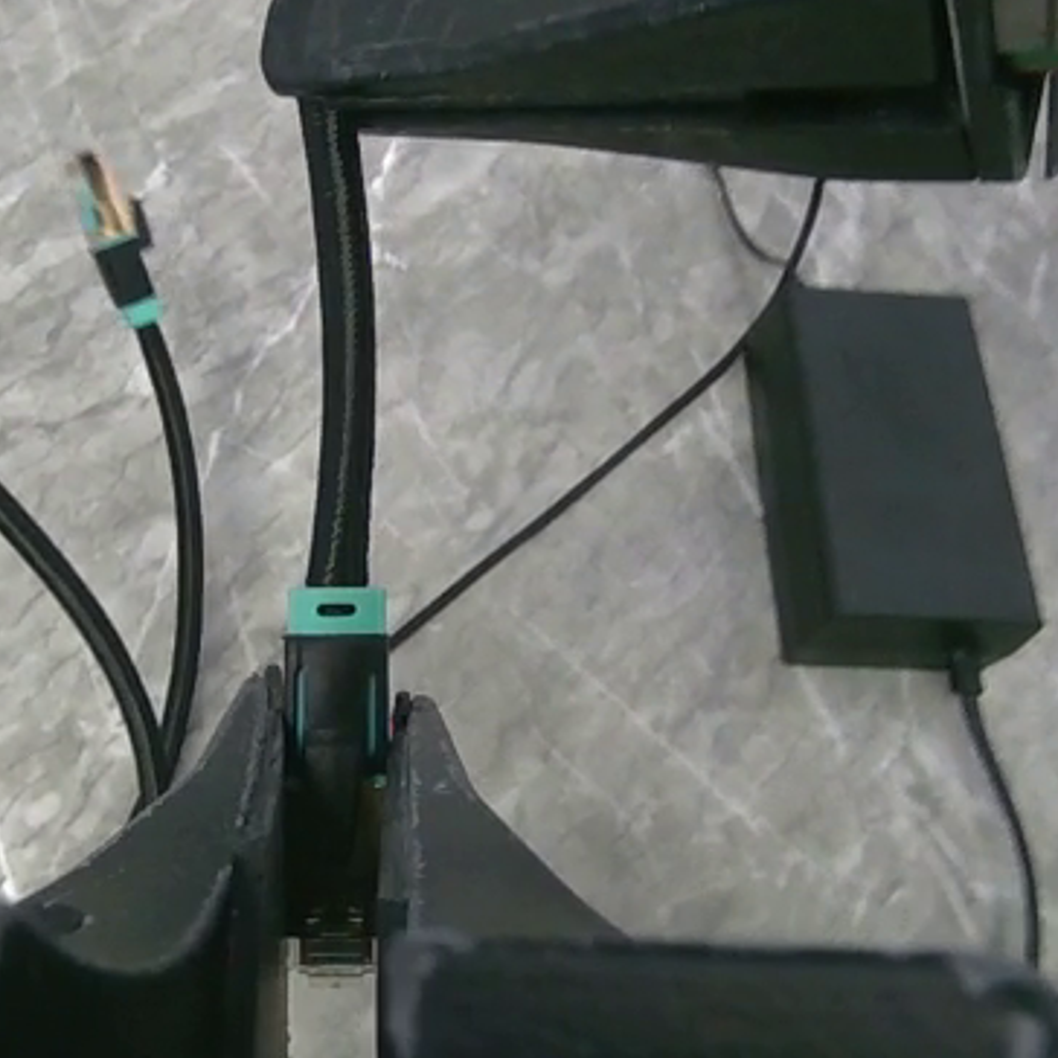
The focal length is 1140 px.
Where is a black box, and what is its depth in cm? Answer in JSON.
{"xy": [902, 571], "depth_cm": 29.0}
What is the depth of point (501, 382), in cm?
34.9
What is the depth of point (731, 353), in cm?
35.6
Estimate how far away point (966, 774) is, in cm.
30.7
